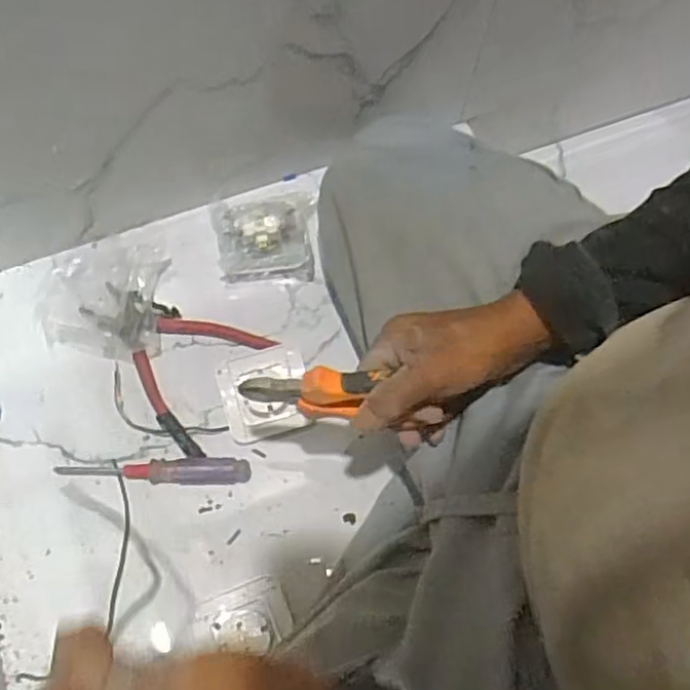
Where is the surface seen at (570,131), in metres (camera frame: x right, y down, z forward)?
(0.296, -0.280, 0.894)

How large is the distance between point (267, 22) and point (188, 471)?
0.38 meters

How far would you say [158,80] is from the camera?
1.810 ft

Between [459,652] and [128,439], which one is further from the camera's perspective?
[128,439]

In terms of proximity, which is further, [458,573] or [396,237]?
[396,237]

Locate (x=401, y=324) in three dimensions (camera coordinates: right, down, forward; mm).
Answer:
(40, -14, 476)

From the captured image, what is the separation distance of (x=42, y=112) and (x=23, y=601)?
1.311 feet

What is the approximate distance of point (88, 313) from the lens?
65.4 cm

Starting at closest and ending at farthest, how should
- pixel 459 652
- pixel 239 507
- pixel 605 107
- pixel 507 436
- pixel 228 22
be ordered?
pixel 459 652 < pixel 507 436 < pixel 228 22 < pixel 239 507 < pixel 605 107

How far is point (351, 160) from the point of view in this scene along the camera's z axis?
57.7cm

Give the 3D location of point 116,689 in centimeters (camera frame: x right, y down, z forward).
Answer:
(-10.1, 15.2, 30.1)

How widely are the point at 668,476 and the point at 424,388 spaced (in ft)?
0.61

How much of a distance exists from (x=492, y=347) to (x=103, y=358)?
0.38 m

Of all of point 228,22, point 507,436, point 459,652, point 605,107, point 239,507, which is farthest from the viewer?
point 605,107

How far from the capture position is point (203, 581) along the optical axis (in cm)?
57.4

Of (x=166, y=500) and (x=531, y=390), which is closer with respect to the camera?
(x=531, y=390)

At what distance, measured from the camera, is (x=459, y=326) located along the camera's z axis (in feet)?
1.50

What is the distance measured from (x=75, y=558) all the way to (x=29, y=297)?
0.840 feet

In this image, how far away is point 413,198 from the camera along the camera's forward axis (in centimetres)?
54.5

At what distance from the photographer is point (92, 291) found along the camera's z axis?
669 mm

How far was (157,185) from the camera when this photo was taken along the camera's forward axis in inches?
25.90

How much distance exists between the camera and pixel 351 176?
1.848 feet

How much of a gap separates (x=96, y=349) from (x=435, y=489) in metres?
0.35
